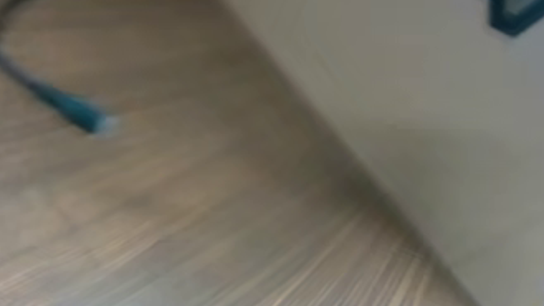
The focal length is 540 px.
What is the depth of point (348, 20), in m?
0.764
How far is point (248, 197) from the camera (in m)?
0.629
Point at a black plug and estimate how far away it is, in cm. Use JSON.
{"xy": [78, 111], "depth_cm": 53.6}
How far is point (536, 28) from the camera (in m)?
0.656
